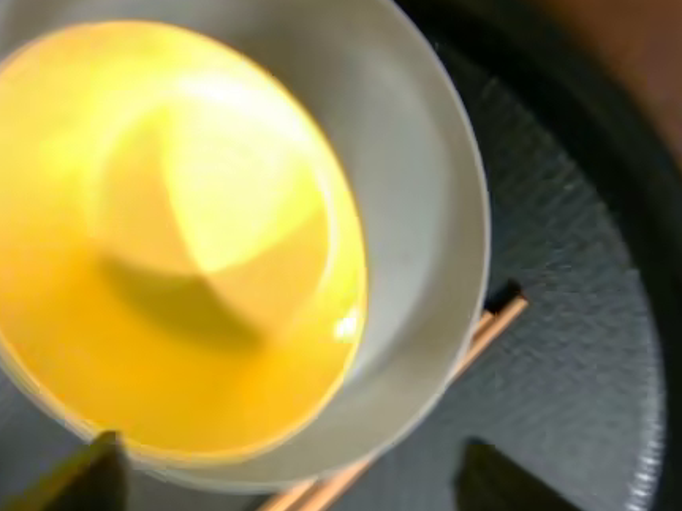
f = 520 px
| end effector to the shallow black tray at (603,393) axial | 6.9cm |
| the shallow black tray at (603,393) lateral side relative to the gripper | Right |
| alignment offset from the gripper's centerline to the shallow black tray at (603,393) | Right by 10.6cm and down by 3.8cm |
